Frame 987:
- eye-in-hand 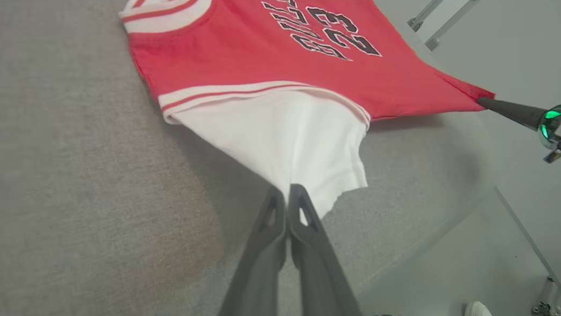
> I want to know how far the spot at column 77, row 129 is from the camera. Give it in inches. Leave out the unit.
6.0
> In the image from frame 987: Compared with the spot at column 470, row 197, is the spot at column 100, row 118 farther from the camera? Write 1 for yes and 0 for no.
0
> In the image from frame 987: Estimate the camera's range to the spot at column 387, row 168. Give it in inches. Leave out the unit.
11.4
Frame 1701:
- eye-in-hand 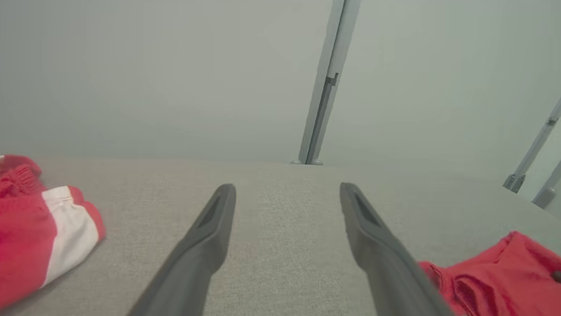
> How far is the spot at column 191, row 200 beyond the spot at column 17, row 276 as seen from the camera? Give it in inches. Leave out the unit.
5.7
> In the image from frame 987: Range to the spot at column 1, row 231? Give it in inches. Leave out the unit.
4.6
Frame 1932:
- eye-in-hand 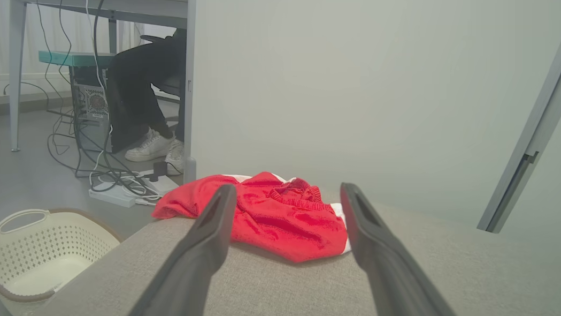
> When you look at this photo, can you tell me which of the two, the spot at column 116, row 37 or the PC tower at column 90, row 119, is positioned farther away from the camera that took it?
spot at column 116, row 37
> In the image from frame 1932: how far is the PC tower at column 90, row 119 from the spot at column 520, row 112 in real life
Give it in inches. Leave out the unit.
72.9
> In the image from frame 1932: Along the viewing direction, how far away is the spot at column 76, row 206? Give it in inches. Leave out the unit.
41.3
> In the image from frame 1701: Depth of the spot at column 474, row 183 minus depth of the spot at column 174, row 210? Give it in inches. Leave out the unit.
9.8
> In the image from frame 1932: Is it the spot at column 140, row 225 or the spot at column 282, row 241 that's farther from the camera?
spot at column 140, row 225
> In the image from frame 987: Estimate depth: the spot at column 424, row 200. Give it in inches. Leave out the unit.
11.6
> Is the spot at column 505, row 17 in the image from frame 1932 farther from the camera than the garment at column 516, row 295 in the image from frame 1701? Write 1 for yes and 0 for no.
1
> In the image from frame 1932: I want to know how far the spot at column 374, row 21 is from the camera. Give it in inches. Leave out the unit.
27.2
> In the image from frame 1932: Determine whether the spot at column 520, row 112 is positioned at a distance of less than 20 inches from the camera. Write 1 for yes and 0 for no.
0
